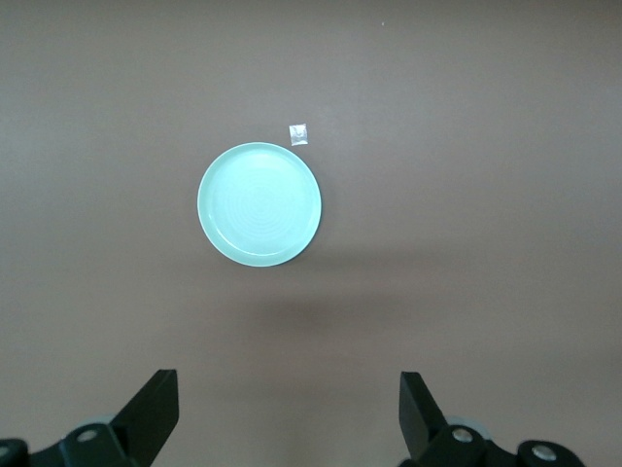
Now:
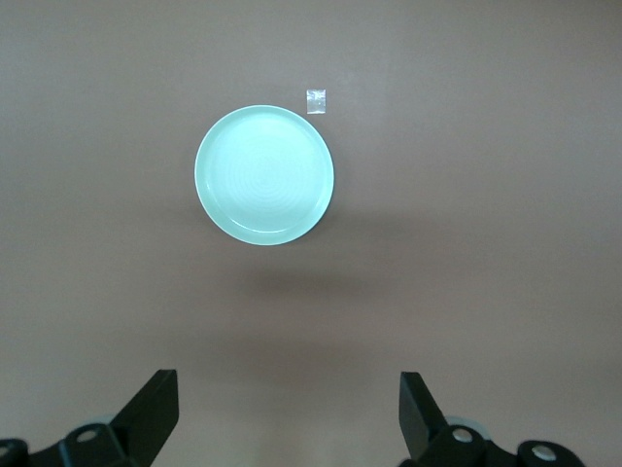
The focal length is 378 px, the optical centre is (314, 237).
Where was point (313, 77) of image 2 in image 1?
[293, 114]
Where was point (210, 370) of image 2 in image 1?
[225, 391]
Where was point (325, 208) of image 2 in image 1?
[316, 228]
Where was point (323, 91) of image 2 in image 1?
[303, 125]
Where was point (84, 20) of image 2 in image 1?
[97, 90]
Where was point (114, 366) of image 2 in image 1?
hidden
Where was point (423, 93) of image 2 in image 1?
[392, 117]
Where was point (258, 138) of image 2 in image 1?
[250, 172]
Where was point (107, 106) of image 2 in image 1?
[118, 158]
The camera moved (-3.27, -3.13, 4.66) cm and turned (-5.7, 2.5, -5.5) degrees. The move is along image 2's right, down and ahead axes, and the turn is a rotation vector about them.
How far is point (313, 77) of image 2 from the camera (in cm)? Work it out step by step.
Match in image 1: (293, 114)
Lens distortion: small
With the camera's turn undone = (293, 114) rotated by (5.7, -2.5, 5.5) degrees = (290, 68)
Disparity in x = 290 - 313 = -23 px
Pixels from centre = 290 - 314 = -24 px
Depth = (focal length * move right - pixels from centre * move ahead) / disparity = (378 * (-3.27) - (-24) * 4.66) / (-23) = (-1236.06 - (-111.84)) / (-23) = -1124.22 / (-23) = 48.9 cm
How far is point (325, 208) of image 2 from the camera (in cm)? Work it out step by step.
Match in image 1: (316, 228)
Lens distortion: small
With the camera's turn undone = (316, 228) rotated by (5.7, -2.5, 5.5) degrees = (302, 190)
Disparity in x = 302 - 325 = -23 px
Pixels from centre = 302 - 314 = -12 px
Depth = (focal length * move right - pixels from centre * move ahead) / disparity = (378 * (-3.27) - (-12) * 4.66) / (-23) = (-1236.06 - (-55.92)) / (-23) = -1180.14 / (-23) = 51.3 cm
